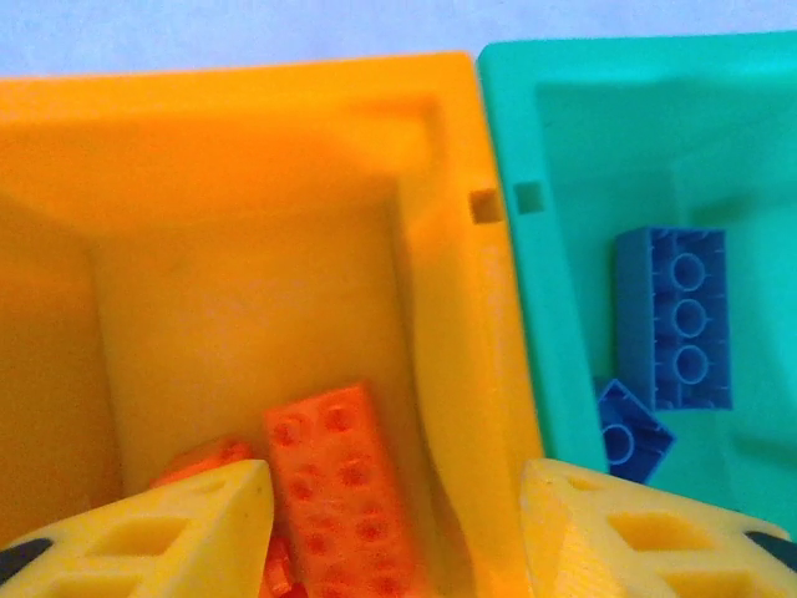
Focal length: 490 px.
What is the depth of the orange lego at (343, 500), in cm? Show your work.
True size ≈ 3.5 cm
Edges: (285, 517), (396, 485)
Size in the image = √((396 − 285)² + (517 − 485)²) = 116 px
Depth = focal length × true size ÷ size in the image = 490 × 3.5 ÷ 116 = 14.8 cm
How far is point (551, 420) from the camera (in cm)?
10.0
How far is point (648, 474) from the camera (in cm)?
16.0
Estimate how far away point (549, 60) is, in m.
0.11
